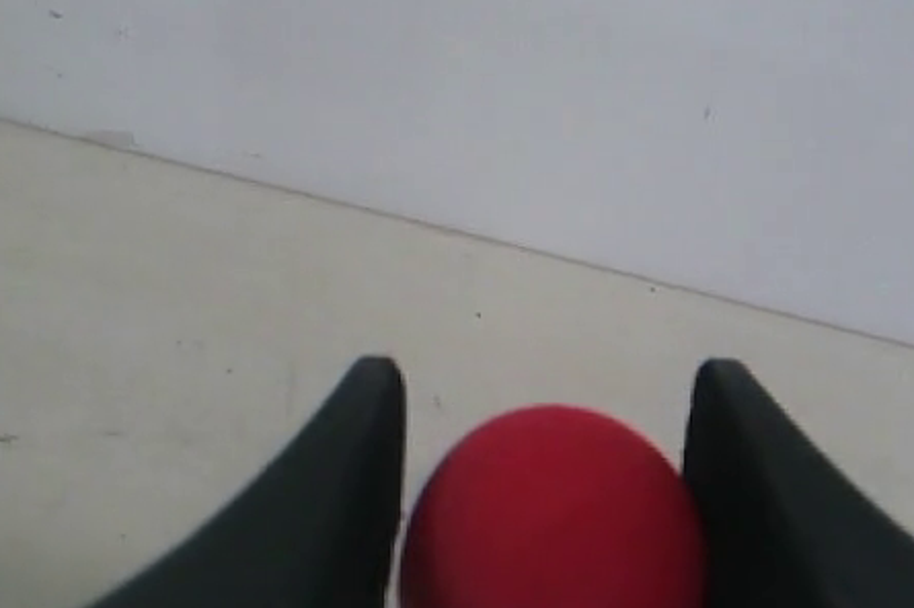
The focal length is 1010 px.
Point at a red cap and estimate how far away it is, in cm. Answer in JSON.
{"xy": [553, 545], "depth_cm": 9.8}
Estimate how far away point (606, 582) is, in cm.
9.7
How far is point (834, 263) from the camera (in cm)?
38.0
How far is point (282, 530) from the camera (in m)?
0.080
